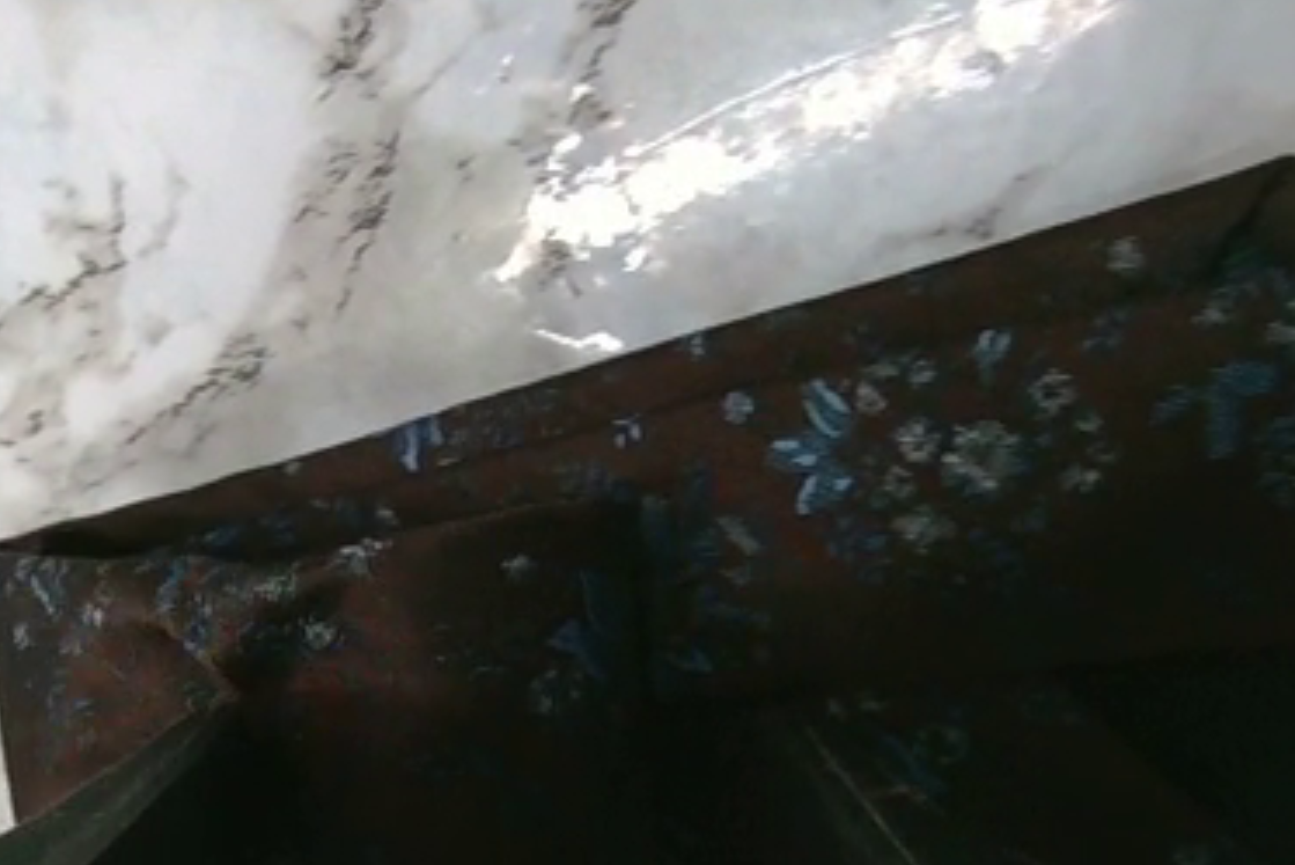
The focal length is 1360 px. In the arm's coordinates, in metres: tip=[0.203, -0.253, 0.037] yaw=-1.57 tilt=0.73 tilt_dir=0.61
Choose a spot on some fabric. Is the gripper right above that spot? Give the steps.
Fabric: pixel (1189, 533)
Going straight down, the gripper lands at: (503, 747)
Offset right in the image ~ 0.065 m
Offset up in the image ~ 0.030 m
Image right, in the arm's axes = (cos(yaw), sin(yaw)) = (cos(-1.57), sin(-1.57)) = (0.001, -1.000)
Image up, in the arm's axes = (-sin(yaw), cos(yaw)) = (1.000, 0.001)
Move = offset right * image right + offset up * image up = 0.065 * (0.001, -1.000) + 0.030 * (1.000, 0.001) = (0.030, -0.065) m
Goal = tip + move = (0.203, -0.253) + (0.030, -0.065) = (0.233, -0.318) m
Length of the move = sqrt(0.030**2 + (-0.065)**2) = 0.072 m
Lined up (within 0.02 m)? 0.072 >= 0.02, so no
